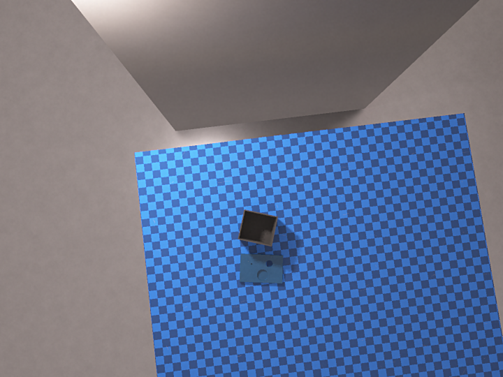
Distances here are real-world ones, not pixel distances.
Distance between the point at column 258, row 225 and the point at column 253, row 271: 12.6 centimeters
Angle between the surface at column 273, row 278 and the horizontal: 0°
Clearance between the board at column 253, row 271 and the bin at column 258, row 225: 2.6 centimeters
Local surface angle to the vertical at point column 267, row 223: 90°
